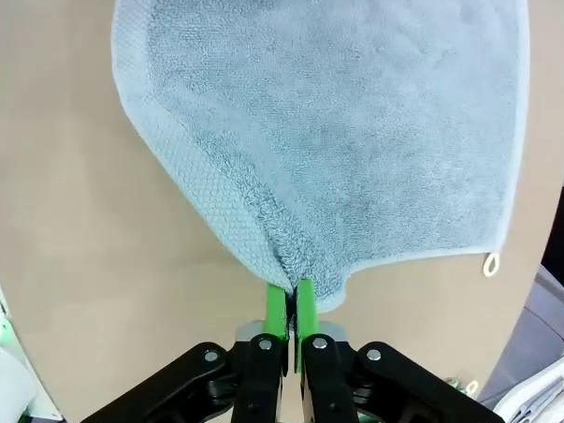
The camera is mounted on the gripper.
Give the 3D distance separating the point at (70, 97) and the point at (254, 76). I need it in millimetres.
124 millimetres
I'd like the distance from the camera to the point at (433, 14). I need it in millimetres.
213 millimetres
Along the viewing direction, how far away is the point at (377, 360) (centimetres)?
9.6 centimetres
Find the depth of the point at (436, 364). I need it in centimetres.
36.0 centimetres
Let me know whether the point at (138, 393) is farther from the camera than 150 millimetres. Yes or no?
no
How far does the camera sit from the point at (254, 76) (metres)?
0.194 metres
